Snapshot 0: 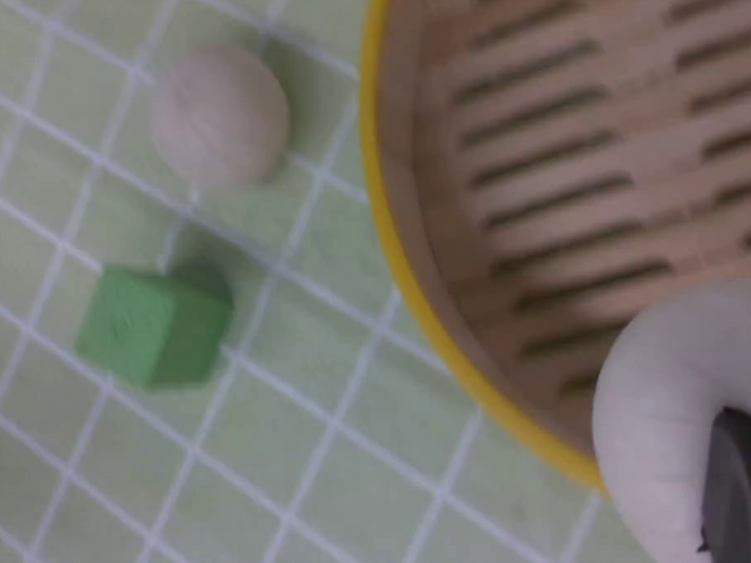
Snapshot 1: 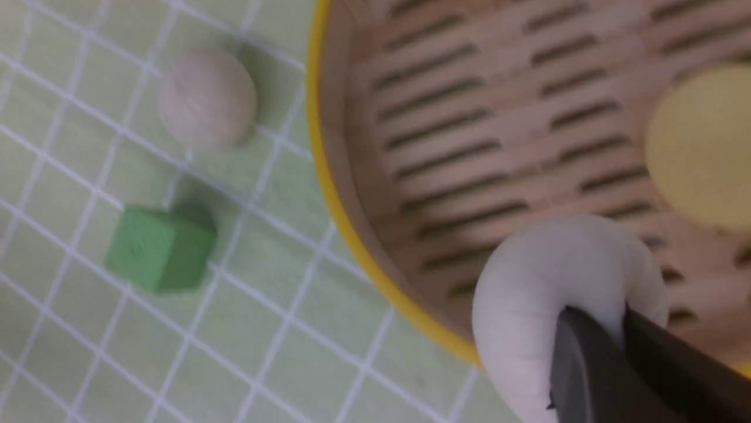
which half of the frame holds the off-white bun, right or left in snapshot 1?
left
